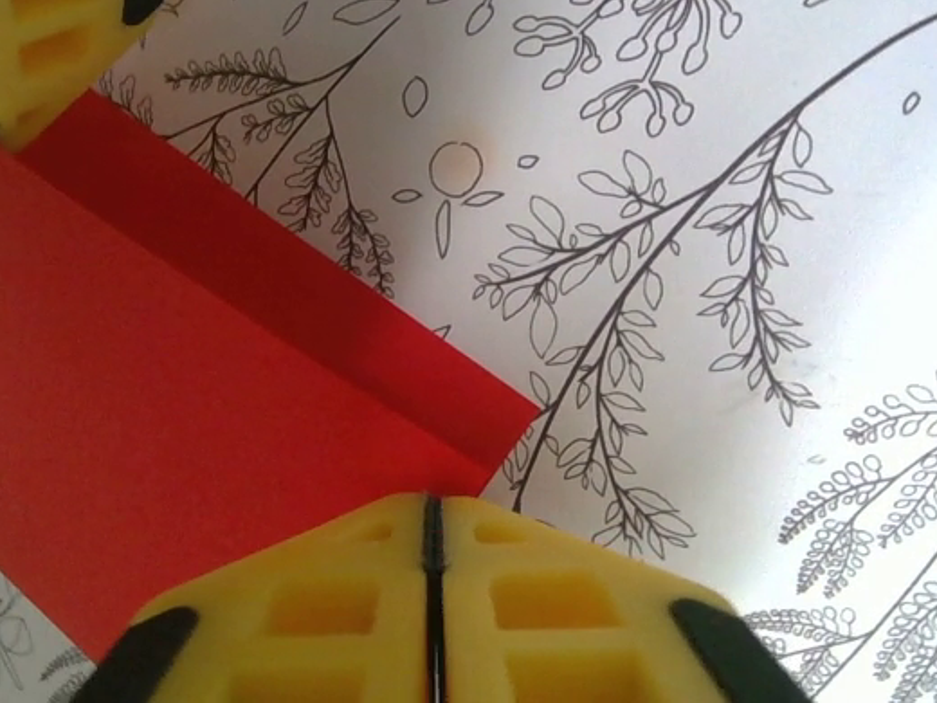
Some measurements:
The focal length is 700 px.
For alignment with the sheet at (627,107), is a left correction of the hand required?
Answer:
no
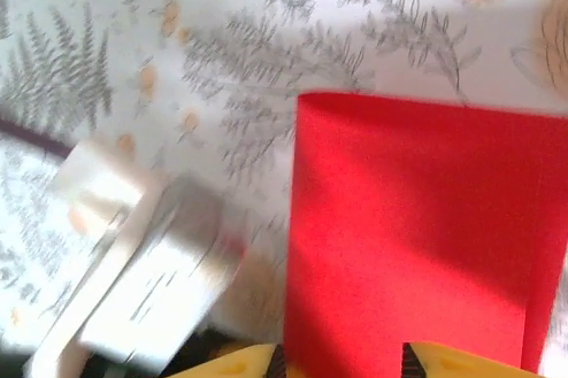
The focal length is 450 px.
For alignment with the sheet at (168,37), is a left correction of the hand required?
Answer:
yes
